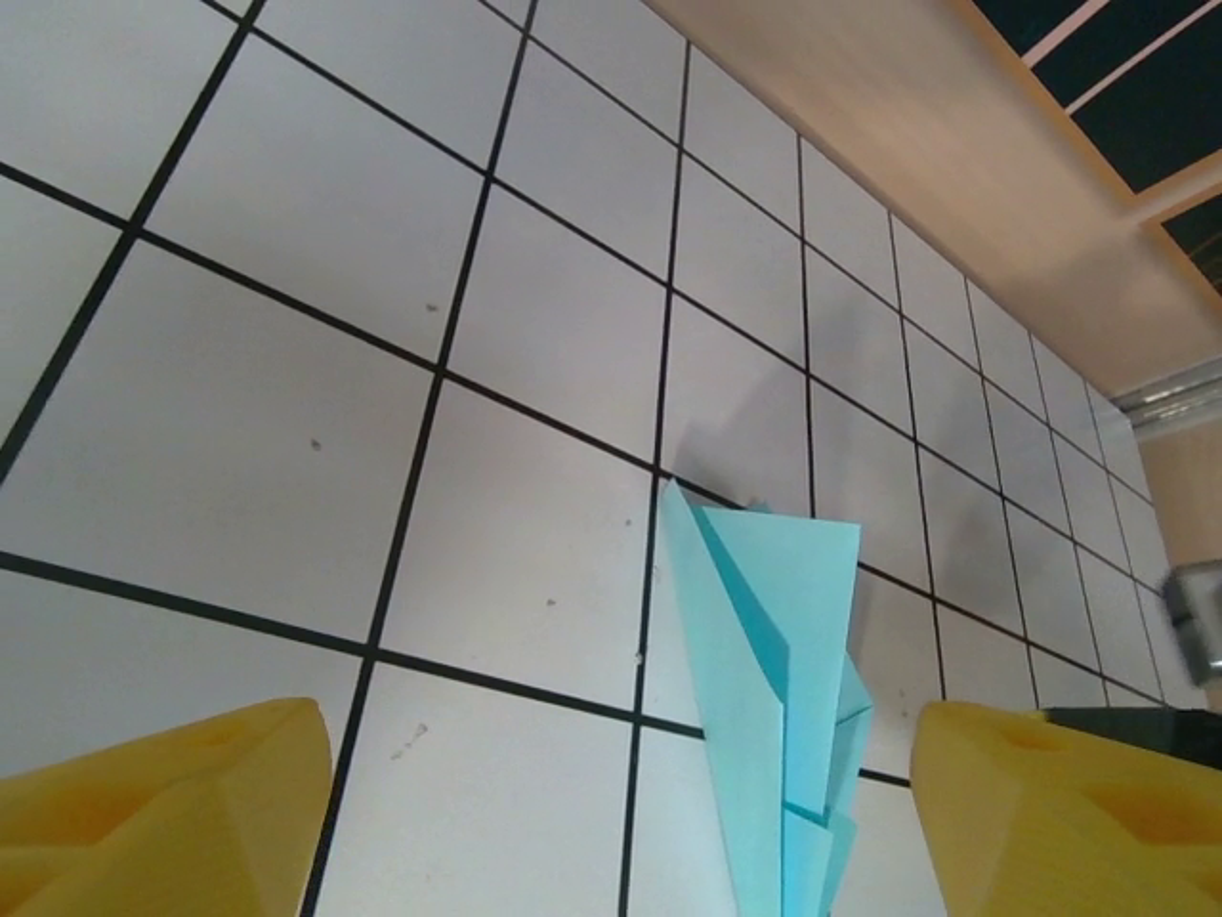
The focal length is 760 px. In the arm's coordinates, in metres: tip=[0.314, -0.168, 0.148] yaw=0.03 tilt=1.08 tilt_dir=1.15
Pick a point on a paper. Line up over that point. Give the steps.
Paper: at (766, 581)
Spot straight below the gripper: (274, 786)
Gap right in the image ~ 0.144 m
Gap up in the image ~ 0.071 m
Image right, in the arm's axes = (cos(yaw), sin(yaw)) = (cos(0.03), sin(0.03)) = (1.000, 0.030)
Image up, in the arm's axes = (-sin(yaw), cos(yaw)) = (-0.030, 1.000)
Move = gap right * image right + gap up * image up = 0.144 * (1.000, 0.030) + 0.071 * (-0.030, 1.000) = (0.142, 0.075) m
Target = tip + move = (0.314, -0.168) + (0.142, 0.075) = (0.456, -0.093) m
Distance to move = sqrt(0.142**2 + 0.075**2) = 0.161 m
Lined up before the move (within 0.02 m)? 0.161 >= 0.02, so no
